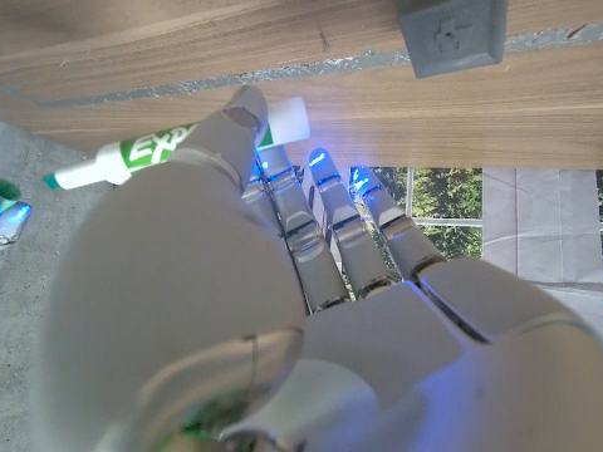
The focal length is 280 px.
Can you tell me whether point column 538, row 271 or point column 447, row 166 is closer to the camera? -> It looks like point column 538, row 271 is nearer.
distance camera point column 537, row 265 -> Roughly 38 cm from the viewpoint.
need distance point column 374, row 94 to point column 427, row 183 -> Around 22 cm.
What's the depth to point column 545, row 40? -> I'd estimate 21 cm.
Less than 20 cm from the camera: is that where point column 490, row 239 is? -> no
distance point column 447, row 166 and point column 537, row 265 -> The distance is about 19 cm.
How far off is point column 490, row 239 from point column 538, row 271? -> They're about 7 cm apart.
